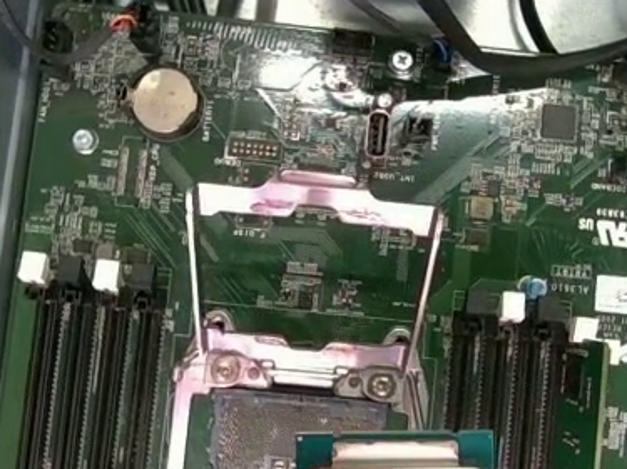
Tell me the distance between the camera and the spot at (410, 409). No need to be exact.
197 millimeters

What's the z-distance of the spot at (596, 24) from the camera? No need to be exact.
222 millimeters

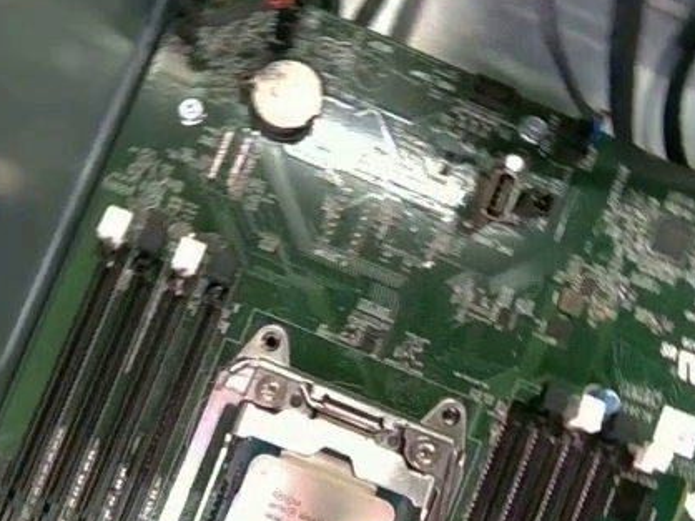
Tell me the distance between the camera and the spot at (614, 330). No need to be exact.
204 millimeters

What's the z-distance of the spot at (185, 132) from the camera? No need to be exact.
189 millimeters

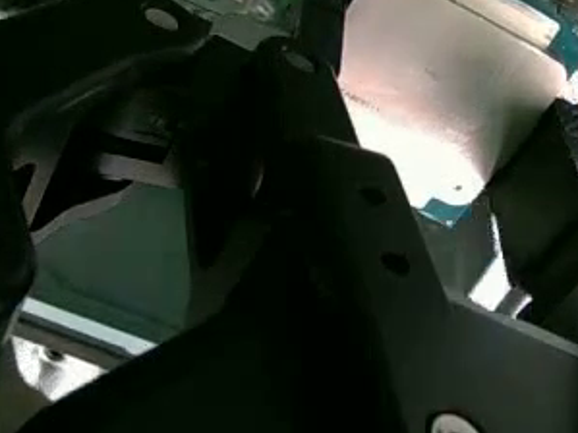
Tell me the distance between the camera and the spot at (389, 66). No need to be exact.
138 millimeters

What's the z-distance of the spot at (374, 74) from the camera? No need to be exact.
139 millimeters

